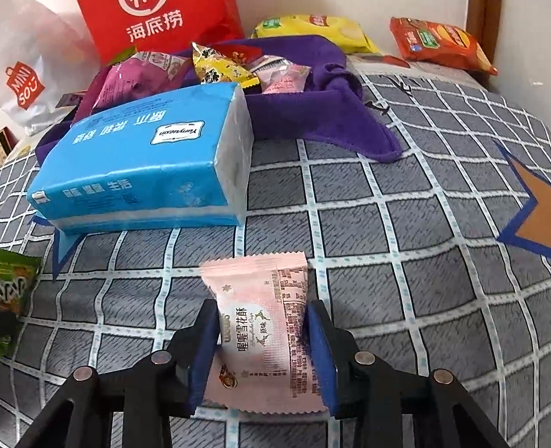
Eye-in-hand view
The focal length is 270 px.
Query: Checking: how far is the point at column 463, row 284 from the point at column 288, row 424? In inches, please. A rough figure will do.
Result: Straight line: 4 inches.
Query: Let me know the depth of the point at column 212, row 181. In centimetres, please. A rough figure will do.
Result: It's about 12 centimetres away.
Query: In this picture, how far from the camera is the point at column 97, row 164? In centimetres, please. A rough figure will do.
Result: About 12 centimetres from the camera.
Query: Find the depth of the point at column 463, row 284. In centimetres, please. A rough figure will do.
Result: The point at column 463, row 284 sits about 12 centimetres away.
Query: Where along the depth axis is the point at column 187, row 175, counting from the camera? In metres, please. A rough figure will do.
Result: It's about 0.12 metres away.
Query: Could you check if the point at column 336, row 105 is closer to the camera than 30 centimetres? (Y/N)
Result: Y
